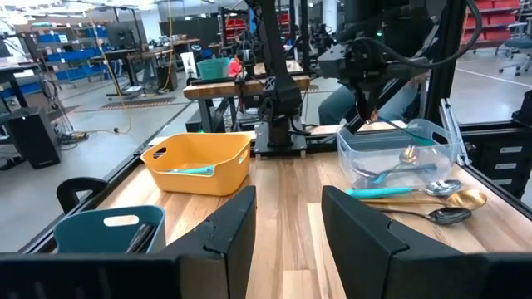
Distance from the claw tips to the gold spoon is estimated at 43.1 centimeters.
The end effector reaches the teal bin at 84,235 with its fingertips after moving 26.2 centimeters left, 17.7 centimeters down and 20.7 centimeters forward.
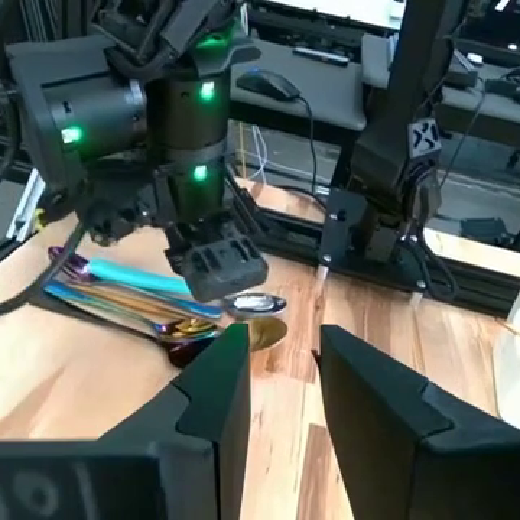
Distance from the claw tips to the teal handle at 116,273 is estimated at 35.9 centimeters.
